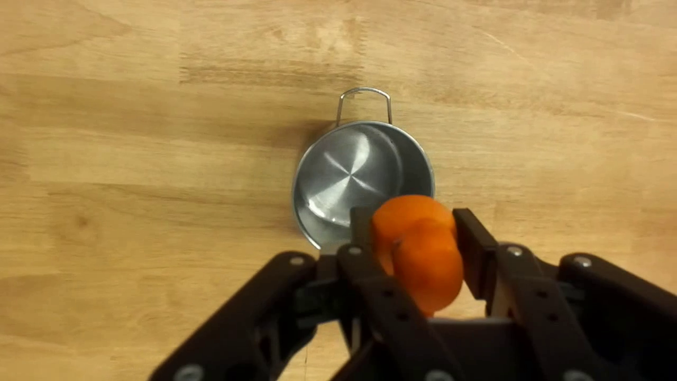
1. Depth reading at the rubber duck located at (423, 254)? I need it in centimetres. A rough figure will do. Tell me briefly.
Somewhere near 14cm.
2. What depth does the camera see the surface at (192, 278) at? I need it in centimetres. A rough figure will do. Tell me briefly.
About 32cm.
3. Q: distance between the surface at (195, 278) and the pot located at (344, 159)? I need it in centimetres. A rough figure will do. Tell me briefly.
roughly 16cm
